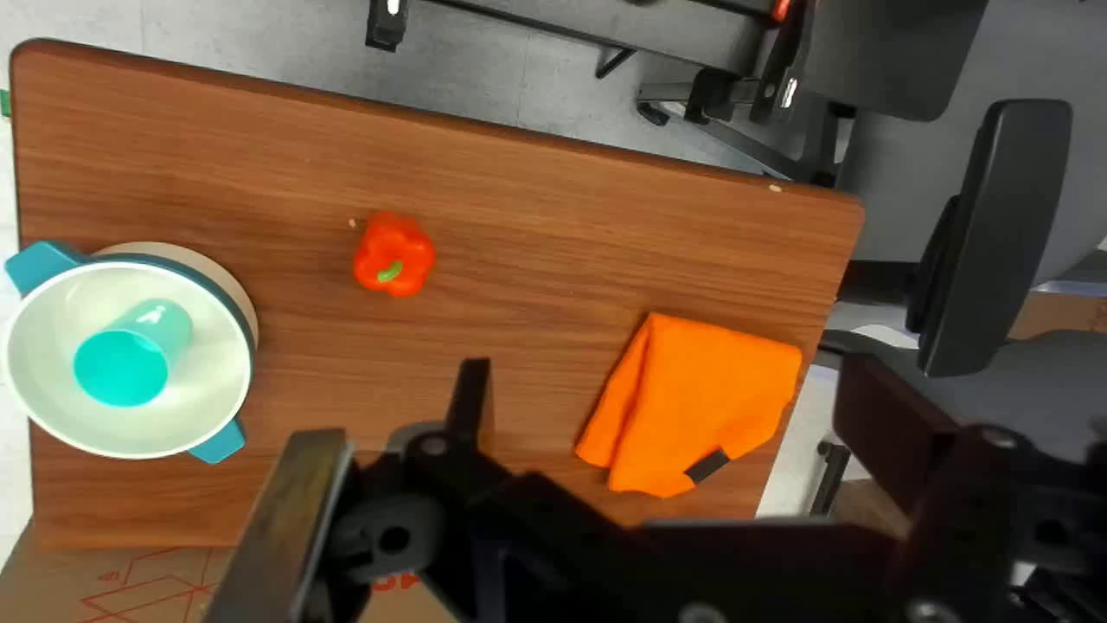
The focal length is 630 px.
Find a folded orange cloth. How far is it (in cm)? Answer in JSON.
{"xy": [709, 390], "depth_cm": 51.1}
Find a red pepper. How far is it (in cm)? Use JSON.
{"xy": [393, 256], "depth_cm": 37.7}
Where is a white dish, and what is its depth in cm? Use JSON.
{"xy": [207, 390], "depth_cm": 41.2}
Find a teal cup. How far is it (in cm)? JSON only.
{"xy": [131, 355], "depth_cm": 35.0}
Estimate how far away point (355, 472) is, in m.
0.110
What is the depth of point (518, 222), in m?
0.447
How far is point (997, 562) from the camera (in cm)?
8.0
